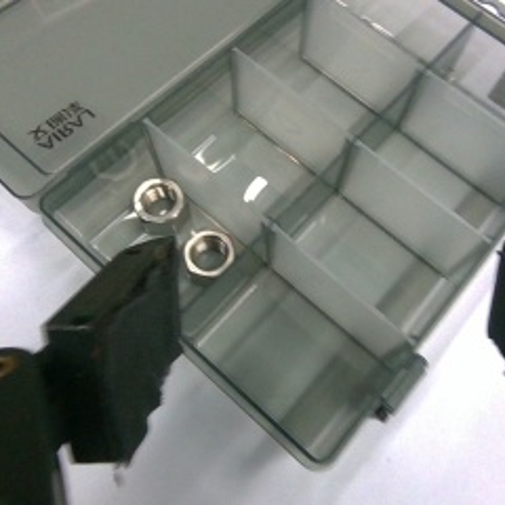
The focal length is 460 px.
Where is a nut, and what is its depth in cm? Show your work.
Pixel: (209, 255)
Edges: (198, 235), (218, 274)
Size in pixels = √((218 - 198)² + (274 - 235)²) = 44 px
Real size ≈ 1.8 cm
Depth = focal length × real size / size in pixels = 460 × 1.8 / 44 = 18.8 cm
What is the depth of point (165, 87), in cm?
20.7
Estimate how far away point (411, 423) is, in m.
0.18
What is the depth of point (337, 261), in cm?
19.9
